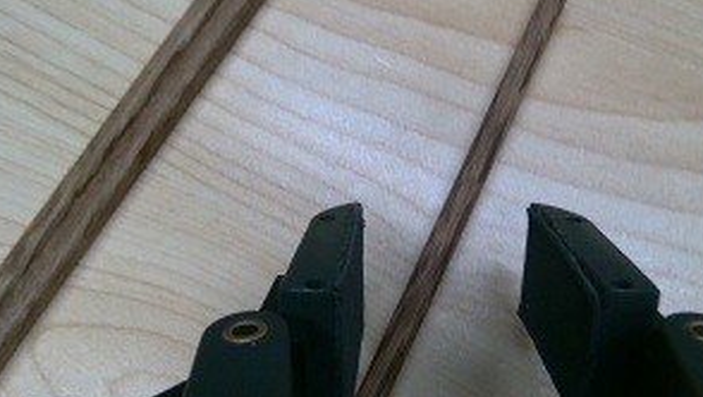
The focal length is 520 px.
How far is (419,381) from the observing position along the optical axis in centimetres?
10.7

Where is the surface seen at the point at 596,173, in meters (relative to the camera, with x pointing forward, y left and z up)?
(0.121, -0.059, 0.006)

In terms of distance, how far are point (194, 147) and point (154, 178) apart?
0.012 m

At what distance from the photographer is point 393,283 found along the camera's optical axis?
0.378 feet

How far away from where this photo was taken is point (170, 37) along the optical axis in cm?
14.0

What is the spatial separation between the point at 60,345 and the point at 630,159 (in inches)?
5.40

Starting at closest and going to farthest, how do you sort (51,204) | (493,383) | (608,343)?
(608,343) → (493,383) → (51,204)

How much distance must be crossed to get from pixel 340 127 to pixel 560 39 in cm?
6.4

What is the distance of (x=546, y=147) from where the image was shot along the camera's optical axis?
125mm

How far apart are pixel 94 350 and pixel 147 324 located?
1.2 centimetres

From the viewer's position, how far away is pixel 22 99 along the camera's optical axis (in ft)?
0.468

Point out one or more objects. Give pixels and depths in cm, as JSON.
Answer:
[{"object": "thin stick", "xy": [460, 199], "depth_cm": 12.1}]

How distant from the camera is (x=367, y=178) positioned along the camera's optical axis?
0.126m

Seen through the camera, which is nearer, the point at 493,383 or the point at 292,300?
the point at 292,300

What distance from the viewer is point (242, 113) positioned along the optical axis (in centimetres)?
13.6

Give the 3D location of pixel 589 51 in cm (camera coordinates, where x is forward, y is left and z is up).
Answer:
(13.4, -6.3, 3.9)

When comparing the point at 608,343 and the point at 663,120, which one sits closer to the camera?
the point at 608,343

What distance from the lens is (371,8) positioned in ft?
0.477
